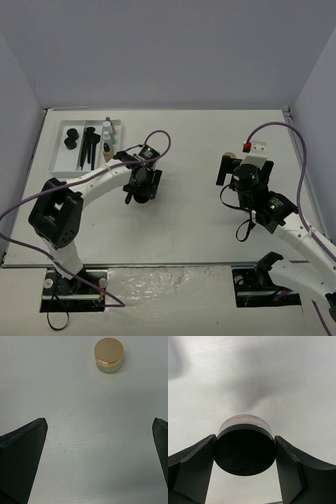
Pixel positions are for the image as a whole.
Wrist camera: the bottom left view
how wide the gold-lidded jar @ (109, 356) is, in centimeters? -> 5.3 centimeters
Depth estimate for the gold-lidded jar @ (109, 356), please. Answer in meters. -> 0.324 meters
